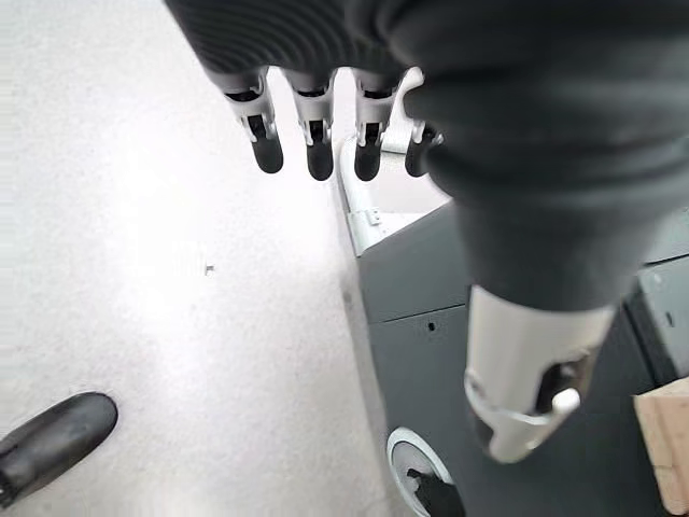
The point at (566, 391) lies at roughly 0.072 m from the camera.
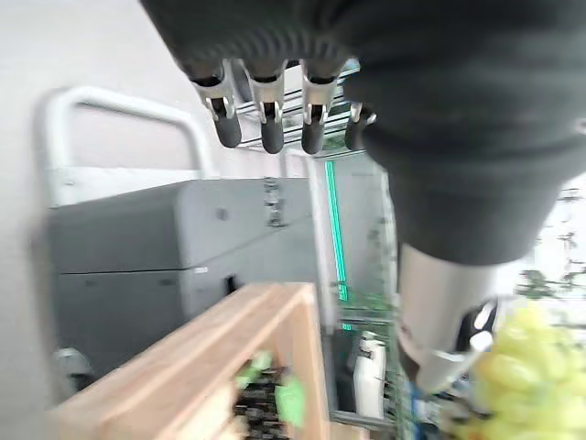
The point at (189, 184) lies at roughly 0.447 m from the camera.
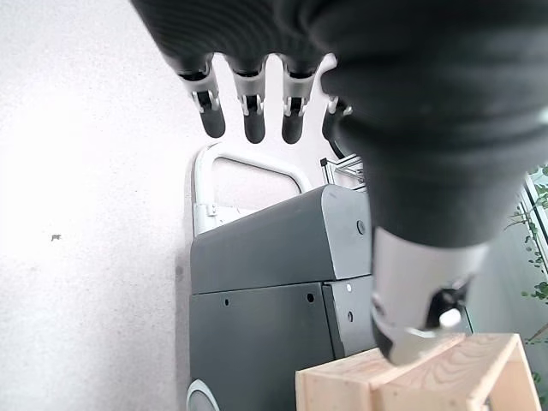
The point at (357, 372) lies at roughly 0.231 m from the camera.
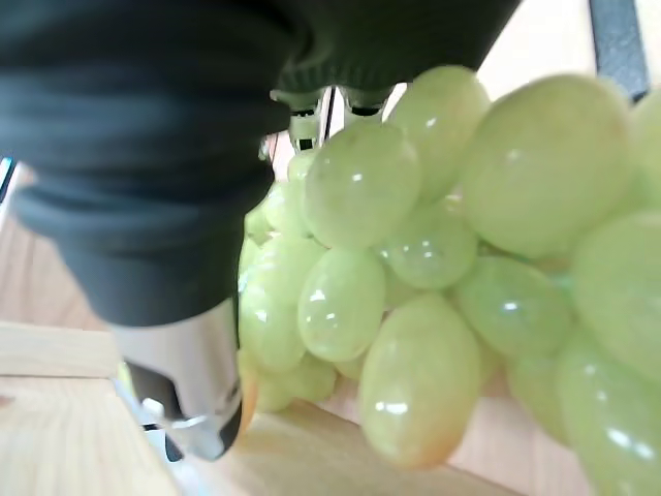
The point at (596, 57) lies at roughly 0.123 m from the camera.
